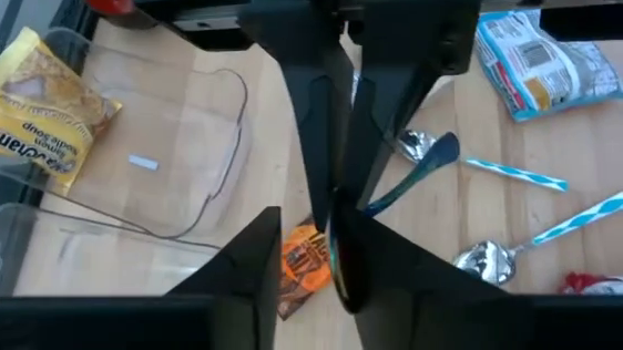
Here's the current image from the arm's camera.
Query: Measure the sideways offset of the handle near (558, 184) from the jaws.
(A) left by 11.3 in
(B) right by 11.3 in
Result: B
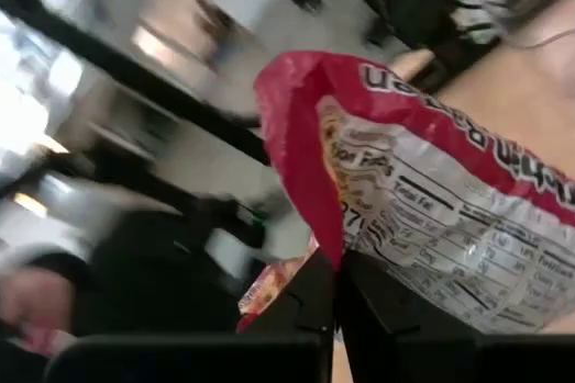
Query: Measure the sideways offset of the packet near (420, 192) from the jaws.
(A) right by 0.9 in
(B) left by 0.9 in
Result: A
